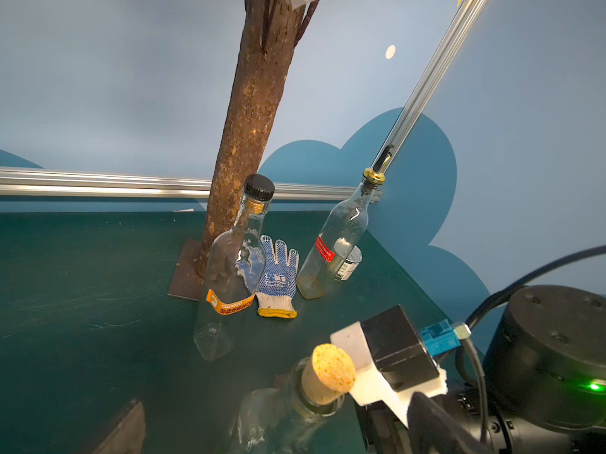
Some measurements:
the cork @ (329, 374) left or right of hand: Right.
lateral correction for the orange label @ (223, 308): Left.
the orange label @ (223, 308) offset from fingertips along pointing direction: 7.2 in.
